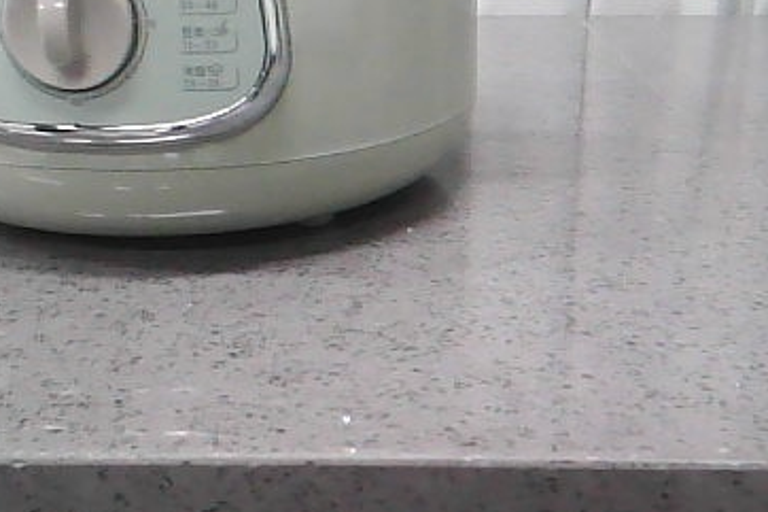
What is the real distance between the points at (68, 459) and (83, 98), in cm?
11.7
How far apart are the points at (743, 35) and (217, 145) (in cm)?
65.8
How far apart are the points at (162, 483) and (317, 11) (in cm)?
16.0
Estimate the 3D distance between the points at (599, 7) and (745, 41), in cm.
12.9
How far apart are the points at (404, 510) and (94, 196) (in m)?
0.150
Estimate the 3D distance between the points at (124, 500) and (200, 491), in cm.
1.9
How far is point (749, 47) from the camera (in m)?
0.852
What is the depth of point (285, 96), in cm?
33.5
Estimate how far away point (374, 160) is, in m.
0.362
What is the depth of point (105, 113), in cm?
31.5
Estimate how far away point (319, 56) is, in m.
0.335
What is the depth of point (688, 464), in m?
0.251
